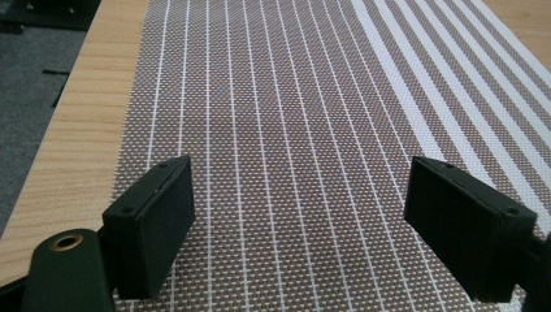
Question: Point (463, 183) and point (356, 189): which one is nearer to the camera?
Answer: point (463, 183)

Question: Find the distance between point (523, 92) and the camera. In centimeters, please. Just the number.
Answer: 20.2

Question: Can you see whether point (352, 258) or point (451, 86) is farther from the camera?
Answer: point (451, 86)

